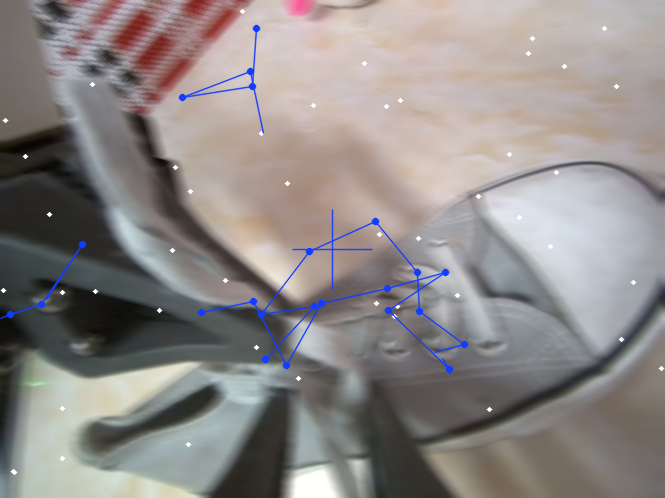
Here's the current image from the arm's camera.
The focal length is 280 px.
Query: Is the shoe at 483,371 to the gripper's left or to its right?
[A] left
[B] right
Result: [B] right
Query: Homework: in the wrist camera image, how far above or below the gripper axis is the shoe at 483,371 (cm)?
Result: Up: 0.6cm
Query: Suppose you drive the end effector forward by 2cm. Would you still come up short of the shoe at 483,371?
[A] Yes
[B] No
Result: [B] No
